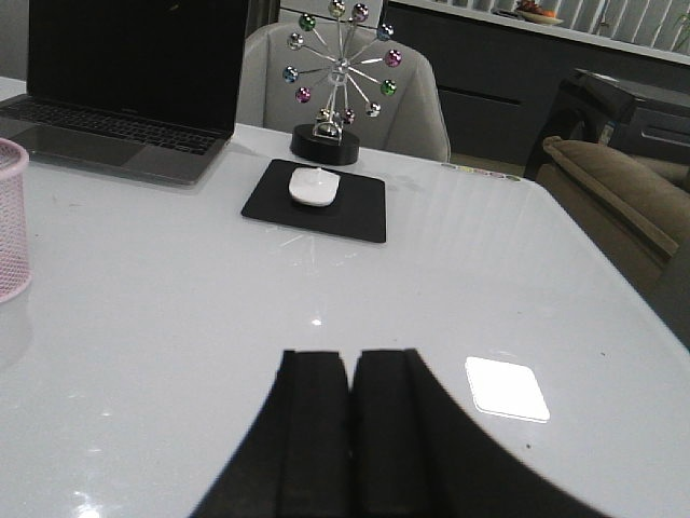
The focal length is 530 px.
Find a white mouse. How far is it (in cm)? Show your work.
Position in the image: (313, 183)
Edges: (291, 180), (336, 192)
Span in the image = sqrt((336 - 291)**2 + (192 - 180)**2) = 47 px
True span ~ 5.7 cm
Distance = focal length * true span / span in the image = 530 * 5.7 / 47 = 64.3 cm
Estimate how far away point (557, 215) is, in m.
0.780
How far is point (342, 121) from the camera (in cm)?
82.1
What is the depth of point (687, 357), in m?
0.496
